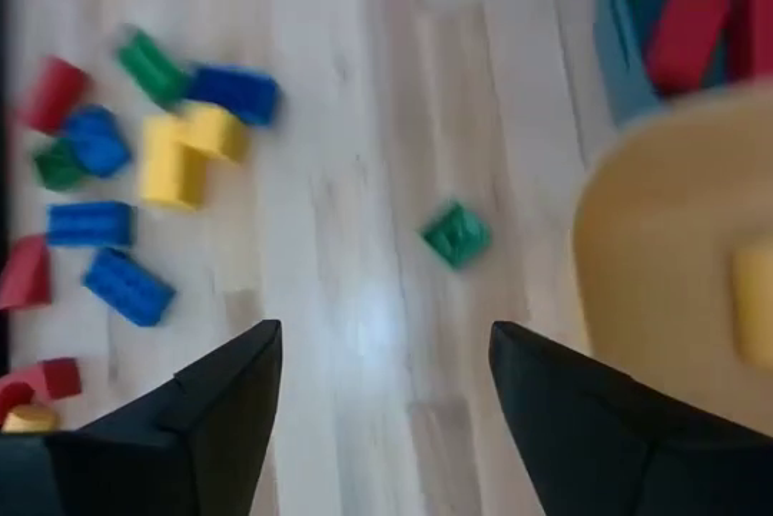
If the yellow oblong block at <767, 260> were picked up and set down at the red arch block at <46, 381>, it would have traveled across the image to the left.
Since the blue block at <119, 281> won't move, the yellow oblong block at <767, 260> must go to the left in the image to meet it.
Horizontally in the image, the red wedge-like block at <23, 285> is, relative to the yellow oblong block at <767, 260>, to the left.
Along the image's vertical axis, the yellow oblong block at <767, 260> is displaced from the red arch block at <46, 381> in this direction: up.
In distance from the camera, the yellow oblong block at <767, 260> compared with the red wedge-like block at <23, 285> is closer.
